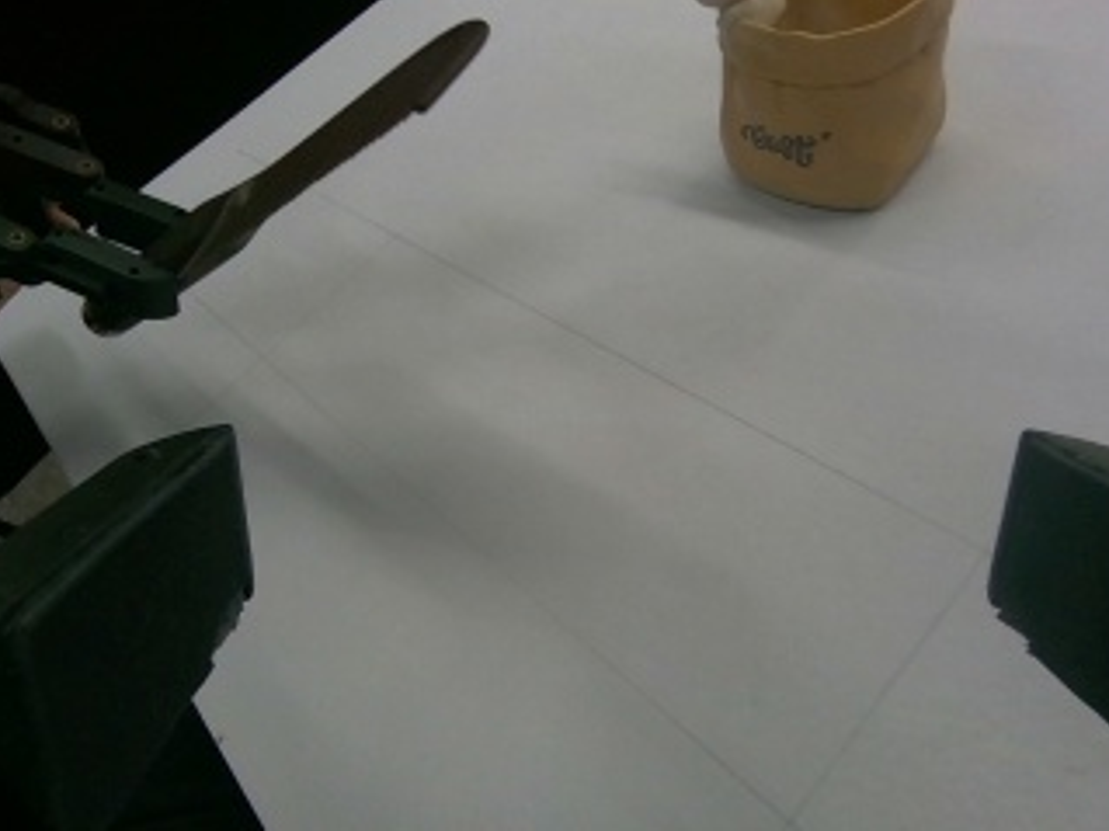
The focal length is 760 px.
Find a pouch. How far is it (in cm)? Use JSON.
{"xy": [829, 99], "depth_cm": 25.8}
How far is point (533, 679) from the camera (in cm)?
23.4
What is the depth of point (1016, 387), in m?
0.234
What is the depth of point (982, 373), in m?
0.241
